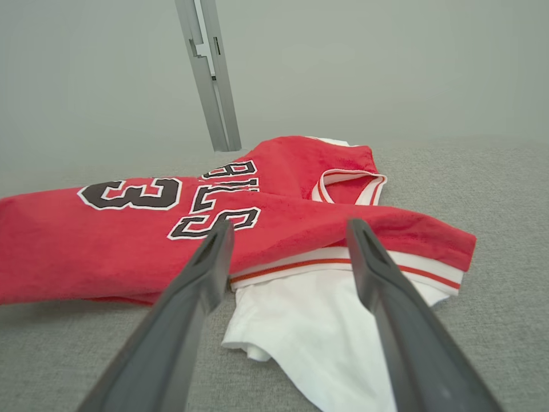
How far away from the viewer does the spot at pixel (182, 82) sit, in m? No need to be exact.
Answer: about 0.66 m
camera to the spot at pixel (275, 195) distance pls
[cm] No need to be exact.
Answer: about 23 cm
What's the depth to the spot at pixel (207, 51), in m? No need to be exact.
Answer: about 0.62 m
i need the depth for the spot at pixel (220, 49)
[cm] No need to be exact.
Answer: about 61 cm
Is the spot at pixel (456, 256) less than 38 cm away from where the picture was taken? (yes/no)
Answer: yes
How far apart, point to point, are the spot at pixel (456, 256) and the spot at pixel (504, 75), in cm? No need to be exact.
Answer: about 67 cm
